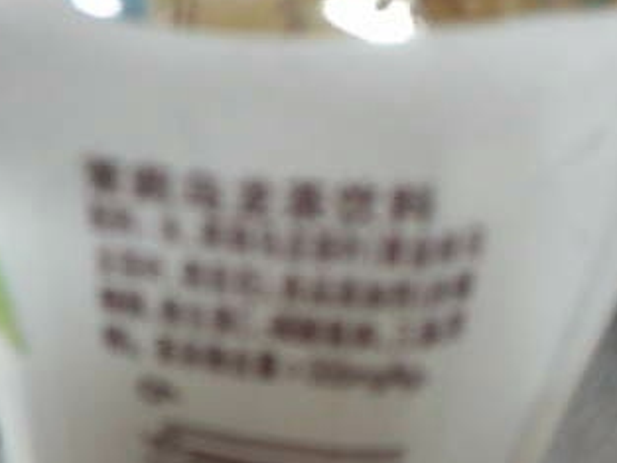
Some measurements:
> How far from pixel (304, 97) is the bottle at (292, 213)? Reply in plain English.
Pixel (304, 97) lies at a distance from the bottle at (292, 213) of about 8.4 cm.
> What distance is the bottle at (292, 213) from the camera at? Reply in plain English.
Seen from the camera, the bottle at (292, 213) lies at a depth of 6.0 cm.
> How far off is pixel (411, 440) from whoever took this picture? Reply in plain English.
From the viewpoint of this photo, pixel (411, 440) is 6.5 cm away.
